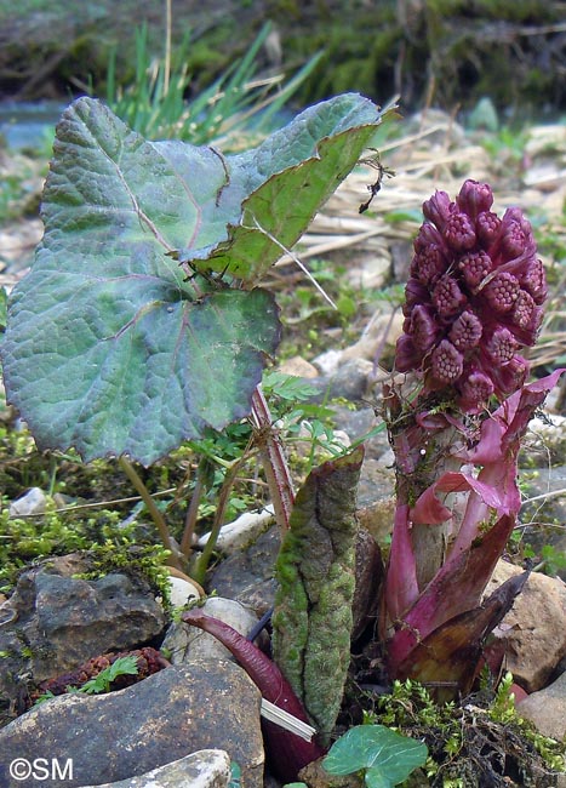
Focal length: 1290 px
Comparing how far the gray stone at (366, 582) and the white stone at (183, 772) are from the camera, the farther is the gray stone.
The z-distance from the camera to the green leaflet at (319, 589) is 31.8 cm.
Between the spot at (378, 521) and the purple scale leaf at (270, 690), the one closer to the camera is the purple scale leaf at (270, 690).
